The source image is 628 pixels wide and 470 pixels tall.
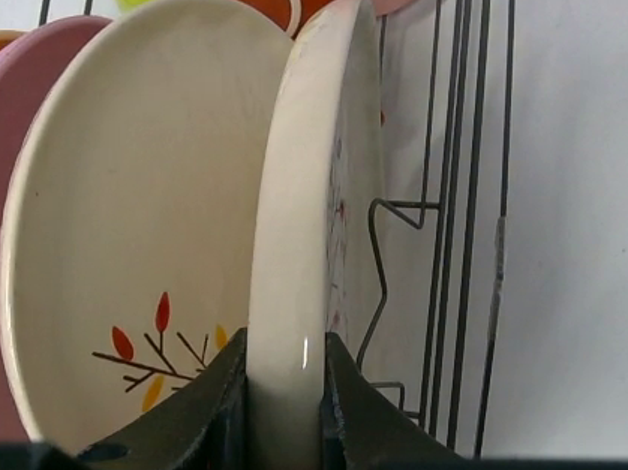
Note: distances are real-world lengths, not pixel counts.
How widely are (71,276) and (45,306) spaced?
0.011 meters

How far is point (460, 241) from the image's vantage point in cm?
32.4

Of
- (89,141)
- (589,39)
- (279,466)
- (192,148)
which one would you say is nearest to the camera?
(279,466)

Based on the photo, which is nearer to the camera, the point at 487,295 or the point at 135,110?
the point at 135,110

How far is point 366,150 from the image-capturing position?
9.67 inches

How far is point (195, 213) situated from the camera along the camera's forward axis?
203mm

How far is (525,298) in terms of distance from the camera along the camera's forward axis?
312 mm

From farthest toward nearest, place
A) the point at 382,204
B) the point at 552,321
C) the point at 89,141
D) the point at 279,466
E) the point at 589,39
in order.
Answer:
the point at 589,39 → the point at 552,321 → the point at 382,204 → the point at 89,141 → the point at 279,466

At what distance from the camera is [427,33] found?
13.76 inches

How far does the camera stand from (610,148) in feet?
1.044

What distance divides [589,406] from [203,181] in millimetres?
228

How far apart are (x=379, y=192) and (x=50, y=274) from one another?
0.489 feet

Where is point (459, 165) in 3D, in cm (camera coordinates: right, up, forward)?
(8.1, 3.9, 33.1)

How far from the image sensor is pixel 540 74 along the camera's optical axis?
1.097 feet

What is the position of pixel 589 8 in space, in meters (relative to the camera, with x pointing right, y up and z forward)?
(0.155, 0.128, 0.336)

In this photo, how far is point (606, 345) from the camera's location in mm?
299

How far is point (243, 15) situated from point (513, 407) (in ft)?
0.757

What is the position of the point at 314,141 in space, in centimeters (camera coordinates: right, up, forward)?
(0.0, 1.8, 11.6)

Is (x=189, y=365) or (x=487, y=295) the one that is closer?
(x=189, y=365)

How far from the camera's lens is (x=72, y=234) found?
6.29 inches

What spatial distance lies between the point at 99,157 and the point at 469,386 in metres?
0.227

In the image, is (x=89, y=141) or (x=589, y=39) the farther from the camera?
(x=589, y=39)

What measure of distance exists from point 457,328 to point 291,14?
0.595ft
